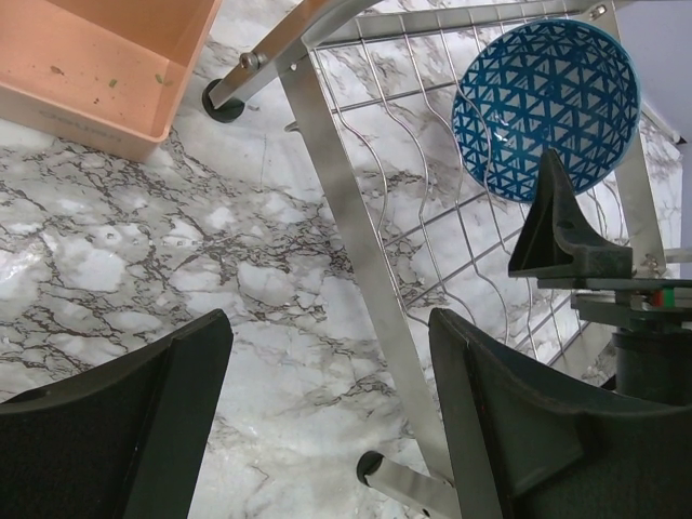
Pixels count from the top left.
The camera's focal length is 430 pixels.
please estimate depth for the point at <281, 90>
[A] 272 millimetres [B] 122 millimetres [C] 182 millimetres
A
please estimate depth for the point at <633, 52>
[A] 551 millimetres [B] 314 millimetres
A
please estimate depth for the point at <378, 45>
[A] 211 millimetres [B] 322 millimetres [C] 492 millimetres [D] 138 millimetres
B
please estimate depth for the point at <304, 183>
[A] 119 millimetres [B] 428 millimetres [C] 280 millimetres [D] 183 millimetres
C
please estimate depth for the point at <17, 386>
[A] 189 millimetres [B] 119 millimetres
A
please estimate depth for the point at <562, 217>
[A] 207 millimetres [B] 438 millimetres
A
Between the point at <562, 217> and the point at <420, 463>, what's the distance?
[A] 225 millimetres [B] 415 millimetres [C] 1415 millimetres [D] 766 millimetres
A
